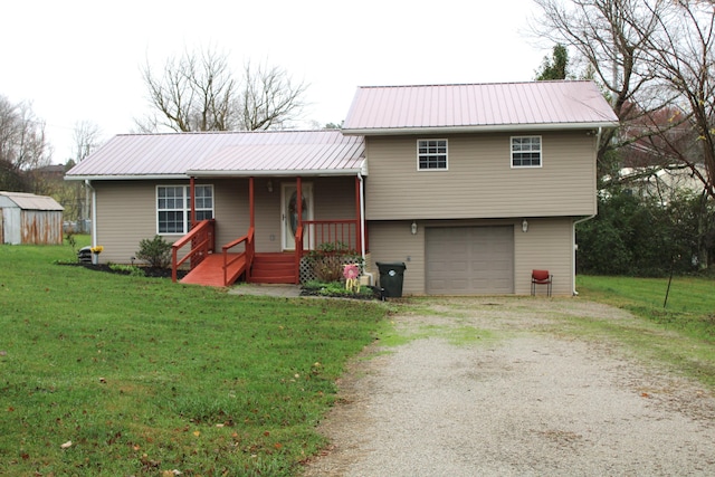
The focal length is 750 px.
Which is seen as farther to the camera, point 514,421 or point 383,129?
point 383,129

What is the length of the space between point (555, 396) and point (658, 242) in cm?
2576

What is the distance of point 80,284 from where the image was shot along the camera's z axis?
1551 centimetres

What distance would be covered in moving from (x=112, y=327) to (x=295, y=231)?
430 inches

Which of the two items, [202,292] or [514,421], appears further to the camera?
[202,292]

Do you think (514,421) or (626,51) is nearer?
(514,421)

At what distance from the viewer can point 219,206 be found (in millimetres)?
21438

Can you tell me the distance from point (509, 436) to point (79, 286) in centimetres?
1117

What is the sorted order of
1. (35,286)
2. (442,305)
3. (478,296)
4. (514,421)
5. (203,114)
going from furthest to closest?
(203,114) > (478,296) > (442,305) > (35,286) > (514,421)

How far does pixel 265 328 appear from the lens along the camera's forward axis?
38.1 feet

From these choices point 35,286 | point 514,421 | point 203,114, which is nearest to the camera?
point 514,421

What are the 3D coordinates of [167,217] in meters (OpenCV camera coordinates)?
(-5.51, -0.61, 21.66)

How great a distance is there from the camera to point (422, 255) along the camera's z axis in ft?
68.4

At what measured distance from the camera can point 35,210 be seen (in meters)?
31.9

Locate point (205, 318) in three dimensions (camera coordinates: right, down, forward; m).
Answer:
(-2.49, 1.31, 12.20)

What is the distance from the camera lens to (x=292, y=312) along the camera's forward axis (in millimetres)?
13742

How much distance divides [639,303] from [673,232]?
13.8m

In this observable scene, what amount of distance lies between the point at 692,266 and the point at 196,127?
87.5 feet

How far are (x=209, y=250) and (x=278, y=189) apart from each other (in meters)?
2.61

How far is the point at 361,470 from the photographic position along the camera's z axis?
17.8 ft

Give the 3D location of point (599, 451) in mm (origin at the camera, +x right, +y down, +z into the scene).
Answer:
(1881, 1659, 5816)

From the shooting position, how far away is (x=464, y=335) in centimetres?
1232

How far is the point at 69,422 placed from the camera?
586cm
